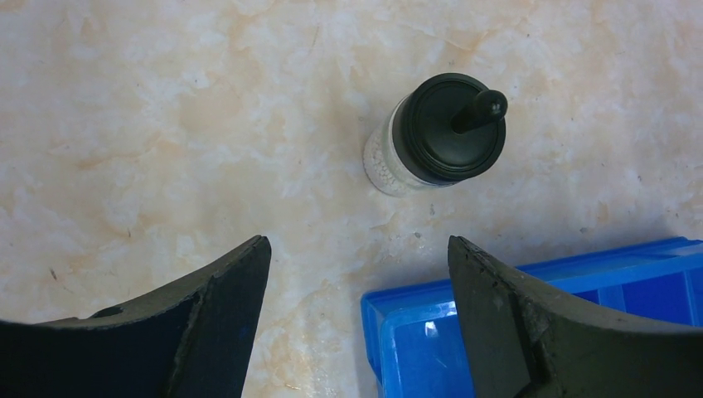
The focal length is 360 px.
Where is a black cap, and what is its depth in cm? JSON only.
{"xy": [450, 120], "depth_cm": 19.8}
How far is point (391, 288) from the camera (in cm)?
29.5
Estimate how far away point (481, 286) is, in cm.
11.0
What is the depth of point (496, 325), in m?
0.098
